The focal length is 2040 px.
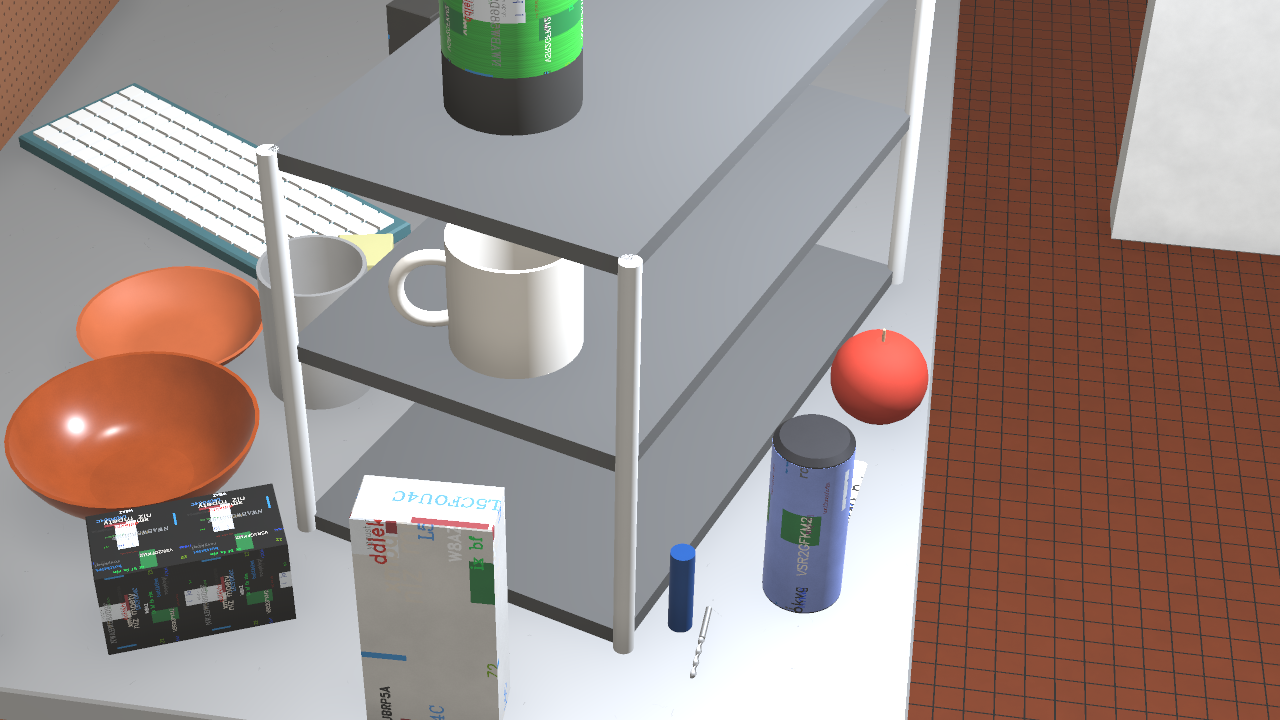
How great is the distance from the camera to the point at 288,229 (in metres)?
1.69

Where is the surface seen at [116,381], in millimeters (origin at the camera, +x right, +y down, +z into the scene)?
(-382, 16, 1490)

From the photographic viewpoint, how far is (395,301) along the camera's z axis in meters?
1.30

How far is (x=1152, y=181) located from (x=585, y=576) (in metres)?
1.84

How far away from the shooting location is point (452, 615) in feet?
3.97

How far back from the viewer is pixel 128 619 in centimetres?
130.4

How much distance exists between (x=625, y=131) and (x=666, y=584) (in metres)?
0.31

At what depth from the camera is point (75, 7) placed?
1937 mm

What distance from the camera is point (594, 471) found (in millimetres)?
1453

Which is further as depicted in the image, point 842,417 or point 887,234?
point 887,234

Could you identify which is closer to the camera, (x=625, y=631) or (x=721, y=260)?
(x=625, y=631)

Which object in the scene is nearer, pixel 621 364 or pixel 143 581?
pixel 621 364

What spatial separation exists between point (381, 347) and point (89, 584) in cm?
26.1

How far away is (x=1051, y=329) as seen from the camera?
2868 millimetres

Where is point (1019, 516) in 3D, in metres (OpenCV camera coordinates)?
(0.474, 0.195, 2.549)

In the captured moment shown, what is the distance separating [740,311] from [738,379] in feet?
0.61

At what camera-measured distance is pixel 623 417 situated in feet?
3.96
